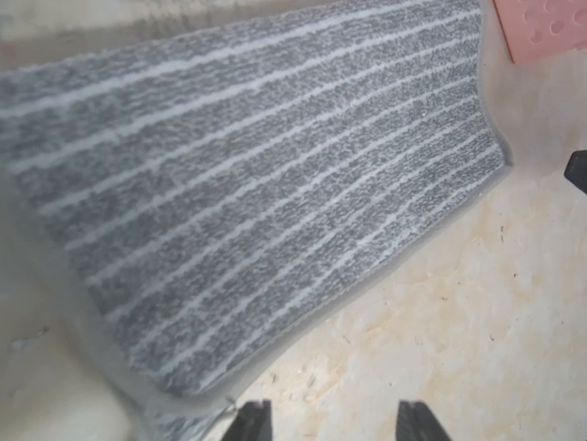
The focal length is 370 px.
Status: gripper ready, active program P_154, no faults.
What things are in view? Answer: A grey striped mat, part of a pink object with round marks, a dark object at the right edge, and gripper fingers on a beige marbled surface.
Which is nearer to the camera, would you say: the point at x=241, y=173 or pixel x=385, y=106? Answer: The point at x=241, y=173
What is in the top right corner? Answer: It is part of a flat pink object with round marks on it.
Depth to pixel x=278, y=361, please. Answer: 164 mm
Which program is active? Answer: Program P_154
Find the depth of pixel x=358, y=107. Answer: 175 mm
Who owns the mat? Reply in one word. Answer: Unknown
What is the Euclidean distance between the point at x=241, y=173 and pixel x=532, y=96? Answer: 273 mm
